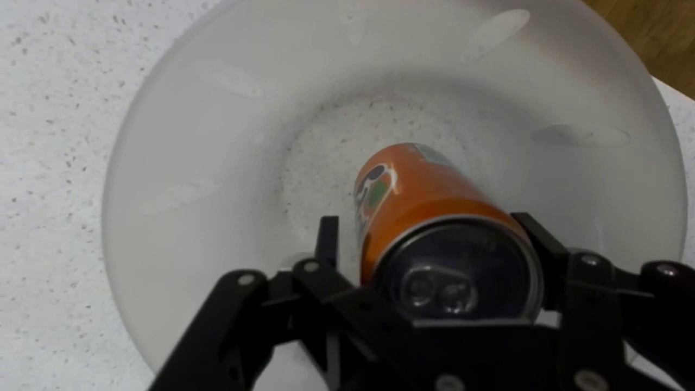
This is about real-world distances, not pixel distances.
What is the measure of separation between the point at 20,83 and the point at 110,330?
0.151 meters

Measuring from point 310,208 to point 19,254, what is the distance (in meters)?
0.173

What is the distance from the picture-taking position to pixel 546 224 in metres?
0.230

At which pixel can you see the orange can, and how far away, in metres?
(431, 204), 0.129 metres

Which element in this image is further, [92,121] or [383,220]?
[92,121]

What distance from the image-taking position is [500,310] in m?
0.131

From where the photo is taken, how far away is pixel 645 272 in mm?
116

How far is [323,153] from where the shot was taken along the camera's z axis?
216 millimetres

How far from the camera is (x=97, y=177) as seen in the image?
0.220 meters

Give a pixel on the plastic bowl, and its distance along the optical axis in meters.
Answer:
(179,163), 0.211 meters

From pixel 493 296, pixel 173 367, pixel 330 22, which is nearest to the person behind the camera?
pixel 173 367

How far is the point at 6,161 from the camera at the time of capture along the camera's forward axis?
0.216 metres

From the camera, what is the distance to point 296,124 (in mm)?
211

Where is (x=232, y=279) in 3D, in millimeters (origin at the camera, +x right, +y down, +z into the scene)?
(-33, 23, 113)

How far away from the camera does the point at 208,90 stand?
202 millimetres

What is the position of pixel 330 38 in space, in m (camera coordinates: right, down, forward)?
(-0.010, -0.079, 0.199)

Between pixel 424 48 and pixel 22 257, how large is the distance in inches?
10.11

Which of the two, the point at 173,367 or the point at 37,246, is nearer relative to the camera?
the point at 173,367

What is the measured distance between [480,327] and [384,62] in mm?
146
